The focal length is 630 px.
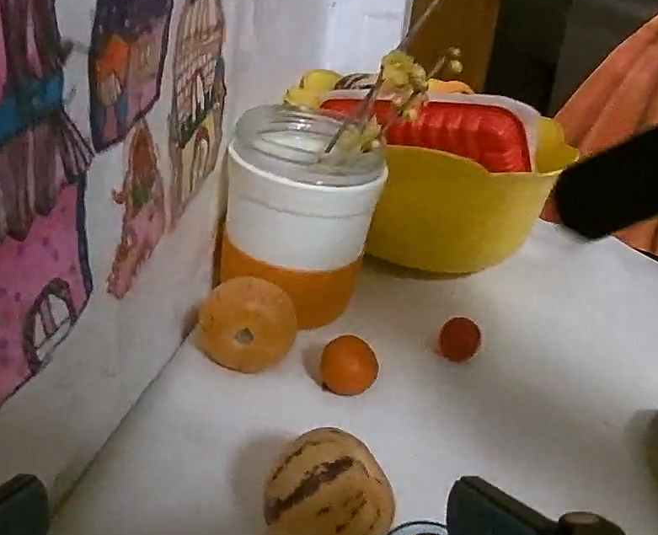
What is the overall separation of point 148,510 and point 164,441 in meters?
0.039

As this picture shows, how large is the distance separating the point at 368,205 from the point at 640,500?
20.6 cm

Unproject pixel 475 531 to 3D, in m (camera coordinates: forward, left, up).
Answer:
(0.124, -0.033, -0.056)

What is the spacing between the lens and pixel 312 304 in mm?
335

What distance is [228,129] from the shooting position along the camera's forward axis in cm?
31.5

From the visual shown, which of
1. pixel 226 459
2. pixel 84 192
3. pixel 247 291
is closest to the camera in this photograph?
pixel 84 192

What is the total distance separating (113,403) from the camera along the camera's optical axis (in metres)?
0.215

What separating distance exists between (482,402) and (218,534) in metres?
0.163

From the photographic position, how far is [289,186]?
29.5 centimetres

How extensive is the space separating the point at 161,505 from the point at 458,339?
0.625 ft

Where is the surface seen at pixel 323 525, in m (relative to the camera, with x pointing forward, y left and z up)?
(0.194, 0.000, -0.085)

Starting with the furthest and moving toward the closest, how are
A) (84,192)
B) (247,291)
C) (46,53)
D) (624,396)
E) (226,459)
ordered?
1. (624,396)
2. (247,291)
3. (226,459)
4. (84,192)
5. (46,53)

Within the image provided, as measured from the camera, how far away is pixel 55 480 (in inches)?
7.46

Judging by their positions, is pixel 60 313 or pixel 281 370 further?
pixel 281 370

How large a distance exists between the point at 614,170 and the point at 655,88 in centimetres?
70.5

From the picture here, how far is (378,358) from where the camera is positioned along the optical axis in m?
0.340

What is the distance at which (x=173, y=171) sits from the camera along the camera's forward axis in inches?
9.37

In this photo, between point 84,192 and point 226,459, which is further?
point 226,459

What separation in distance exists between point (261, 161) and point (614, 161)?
198 millimetres

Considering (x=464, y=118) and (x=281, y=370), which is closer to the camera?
(x=281, y=370)

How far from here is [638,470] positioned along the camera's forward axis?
11.46 inches

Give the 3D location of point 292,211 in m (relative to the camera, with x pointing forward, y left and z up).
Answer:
(0.303, 0.017, 0.027)

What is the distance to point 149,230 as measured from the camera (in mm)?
221
